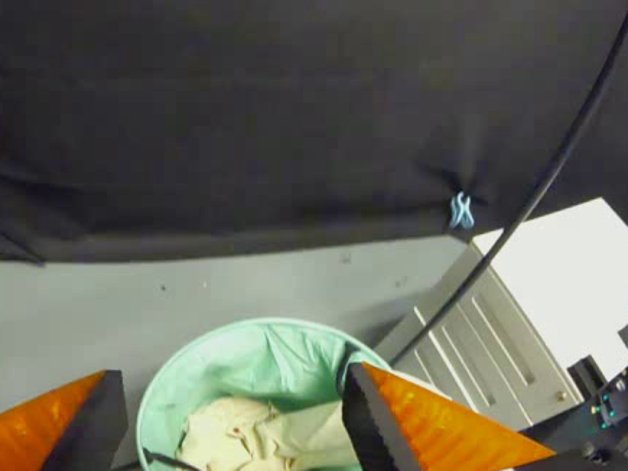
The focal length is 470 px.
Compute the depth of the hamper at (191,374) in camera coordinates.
65.1cm.
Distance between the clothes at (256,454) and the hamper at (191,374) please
22.9cm.
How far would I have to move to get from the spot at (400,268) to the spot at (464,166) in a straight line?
42.3cm.
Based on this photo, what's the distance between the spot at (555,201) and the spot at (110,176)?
135.3cm.
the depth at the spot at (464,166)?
135.0cm.
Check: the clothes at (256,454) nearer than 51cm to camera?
No.
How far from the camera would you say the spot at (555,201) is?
140.2cm.
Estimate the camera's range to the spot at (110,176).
97.2cm.
